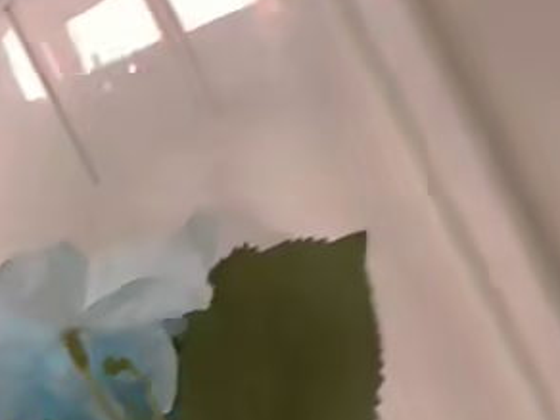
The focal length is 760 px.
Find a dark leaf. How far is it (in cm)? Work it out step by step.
Position in the image: (282, 384)
Opposite edges: (178, 416), (376, 394)
Span in pixels = √((376 − 178)² + (416 − 394)²) = 199 px
True span ≈ 7.0 cm
Distance = focal length × true span / span in pixels = 760 × 7.0 / 199 = 26.7 cm
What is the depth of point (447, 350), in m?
0.26
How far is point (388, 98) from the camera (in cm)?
25.1
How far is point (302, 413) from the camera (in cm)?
26.4
